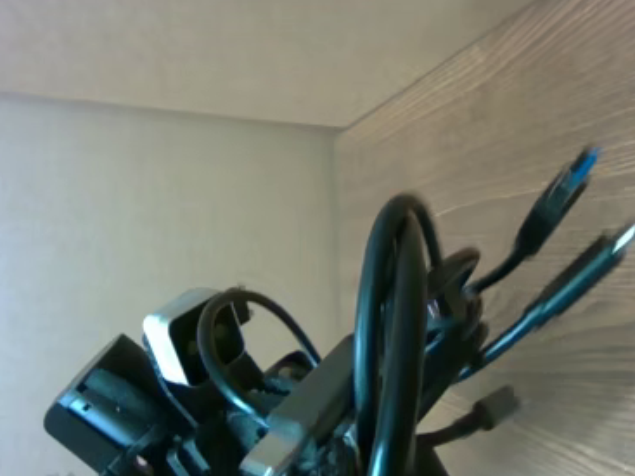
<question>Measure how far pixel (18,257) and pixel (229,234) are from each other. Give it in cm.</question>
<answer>30.7</answer>
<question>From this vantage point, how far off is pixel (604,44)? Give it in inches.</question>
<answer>15.5</answer>
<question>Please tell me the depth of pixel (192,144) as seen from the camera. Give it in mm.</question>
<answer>966</answer>
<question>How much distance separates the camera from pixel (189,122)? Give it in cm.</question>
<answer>96.4</answer>
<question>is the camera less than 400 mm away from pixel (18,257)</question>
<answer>no</answer>
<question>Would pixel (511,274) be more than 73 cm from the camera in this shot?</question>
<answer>no</answer>
